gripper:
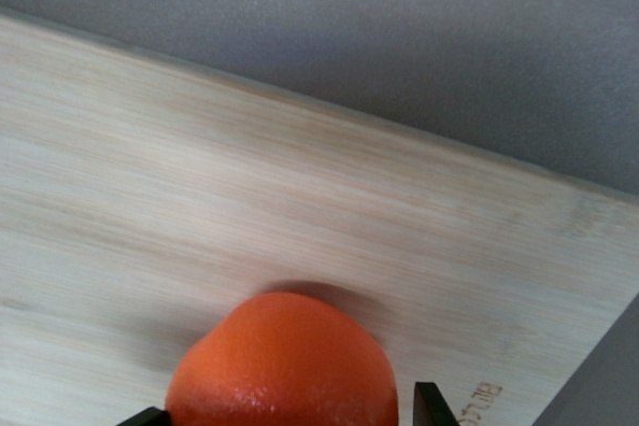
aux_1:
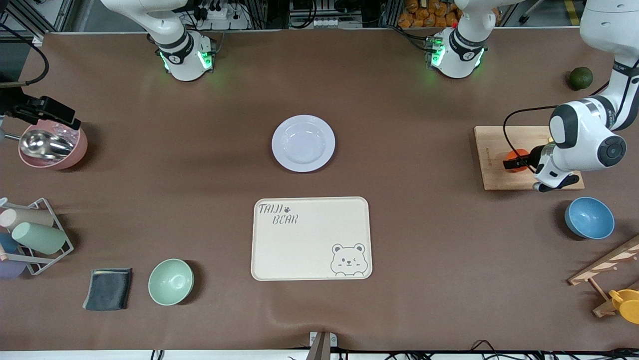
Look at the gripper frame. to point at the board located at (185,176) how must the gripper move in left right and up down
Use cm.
Left 3.3 centimeters and up 8.7 centimeters
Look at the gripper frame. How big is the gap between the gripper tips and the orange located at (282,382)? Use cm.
5.1 centimeters
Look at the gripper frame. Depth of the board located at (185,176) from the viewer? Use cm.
13.7 centimeters
